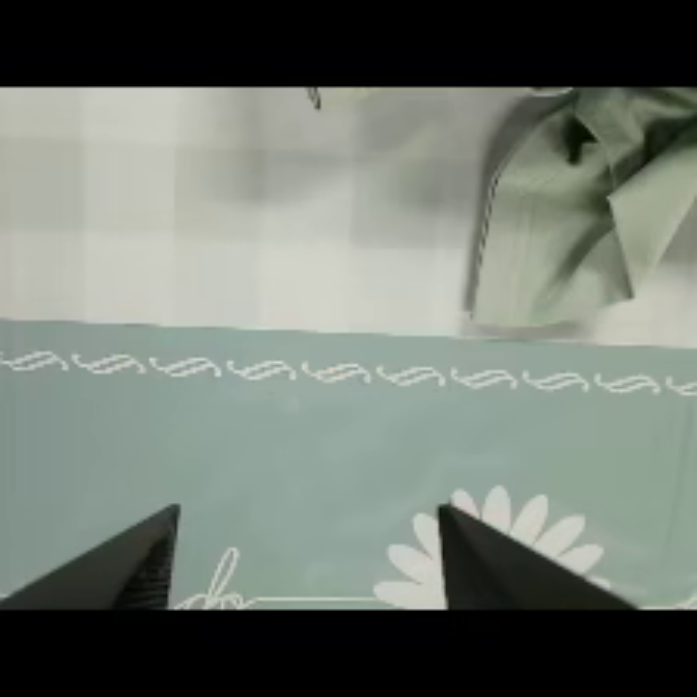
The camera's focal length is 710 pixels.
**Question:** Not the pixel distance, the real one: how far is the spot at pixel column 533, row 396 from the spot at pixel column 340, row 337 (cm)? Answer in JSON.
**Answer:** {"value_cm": 10.1}

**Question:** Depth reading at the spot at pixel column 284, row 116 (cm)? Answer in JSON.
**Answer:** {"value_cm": 32.2}

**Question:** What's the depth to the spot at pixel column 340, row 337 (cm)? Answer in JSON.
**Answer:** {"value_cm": 34.3}

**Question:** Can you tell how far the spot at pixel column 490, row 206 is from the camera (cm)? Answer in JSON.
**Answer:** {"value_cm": 33.5}

